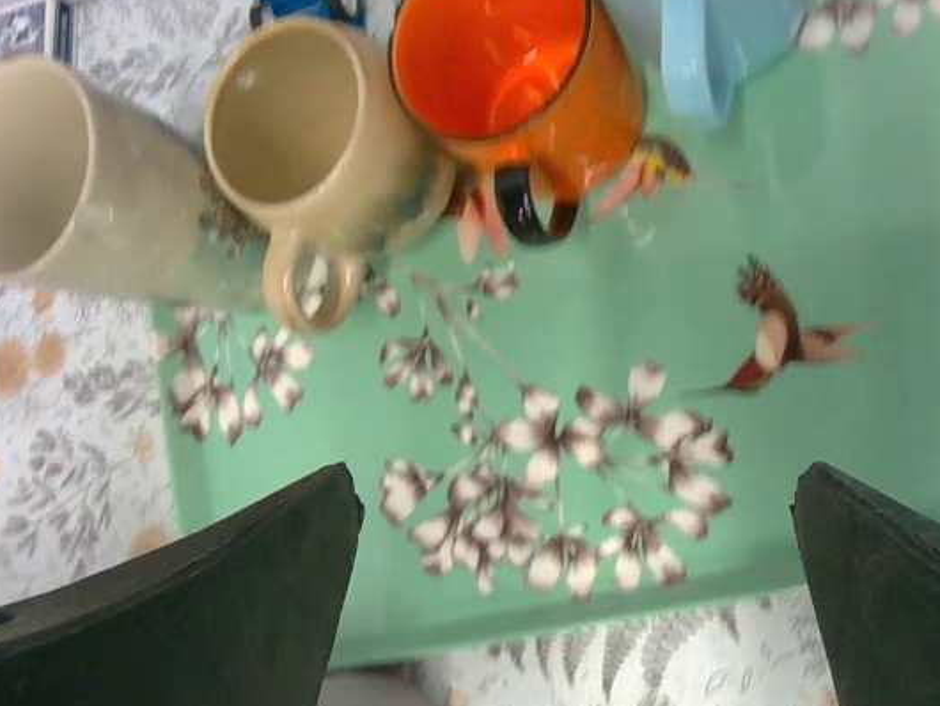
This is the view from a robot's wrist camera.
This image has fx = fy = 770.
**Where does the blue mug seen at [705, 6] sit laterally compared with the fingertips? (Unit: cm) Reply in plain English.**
4.4 centimetres to the right to line up with the blue mug seen at [705, 6].

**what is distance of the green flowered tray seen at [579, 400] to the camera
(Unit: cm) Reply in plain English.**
Estimated at 35.9 centimetres.

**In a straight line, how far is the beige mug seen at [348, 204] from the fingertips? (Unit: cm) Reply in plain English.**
About 21.7 centimetres straight-line.

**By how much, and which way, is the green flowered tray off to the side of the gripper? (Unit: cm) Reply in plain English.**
For the green flowered tray: 0.1 centimetres to the right.

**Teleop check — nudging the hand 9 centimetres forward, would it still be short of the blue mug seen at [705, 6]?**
Yes.

